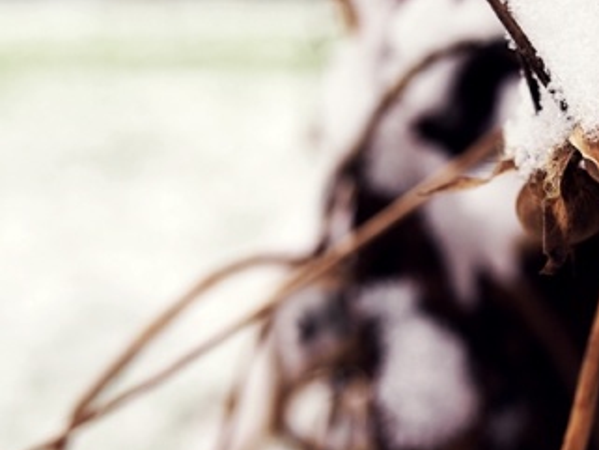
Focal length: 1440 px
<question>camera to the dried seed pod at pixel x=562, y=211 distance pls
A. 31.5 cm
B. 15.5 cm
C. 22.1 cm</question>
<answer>B</answer>
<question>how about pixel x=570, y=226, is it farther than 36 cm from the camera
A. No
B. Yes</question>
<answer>A</answer>
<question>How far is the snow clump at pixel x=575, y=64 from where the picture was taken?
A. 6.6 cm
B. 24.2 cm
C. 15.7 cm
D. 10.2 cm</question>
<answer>C</answer>
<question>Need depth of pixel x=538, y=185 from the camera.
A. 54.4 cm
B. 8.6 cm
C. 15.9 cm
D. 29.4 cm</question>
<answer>C</answer>
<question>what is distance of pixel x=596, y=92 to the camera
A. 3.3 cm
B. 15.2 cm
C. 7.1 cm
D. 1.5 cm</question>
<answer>B</answer>
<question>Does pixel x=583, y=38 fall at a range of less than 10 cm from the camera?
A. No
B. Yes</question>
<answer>A</answer>
